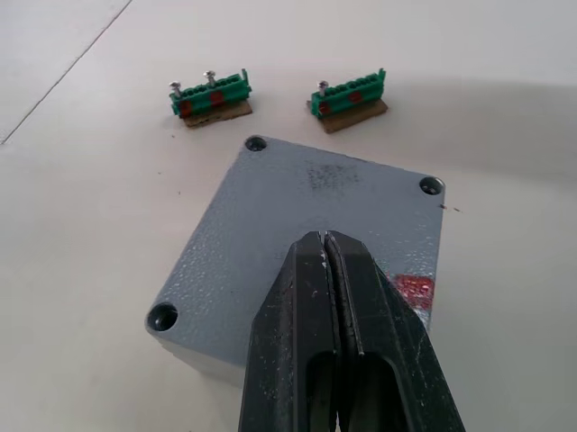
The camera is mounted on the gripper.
extra camera distance point [341, 257] compared to point [407, 351] - 0.021m
distance from camera to point [238, 129] - 0.210m
3D distance between point [403, 188] and point [231, 85] - 0.132m
camera-to-point [231, 85] distance - 0.207m
Euclidean distance point [341, 257] to point [170, 320] - 0.049m
